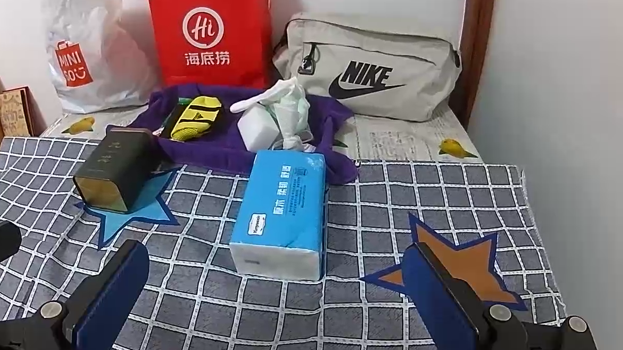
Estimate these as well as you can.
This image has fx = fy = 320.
Could you tell me the width of the tissue pack? Roughly is fine. Write numbers in words. -> ninety millimetres
The tin at (114, 174) from the tissue pack at (282, 210), distance? Roughly is fine. Write numbers in words. -> two hundred twenty-three millimetres
Could you check which is nearer to the camera, the tissue pack or the tin? -> the tissue pack
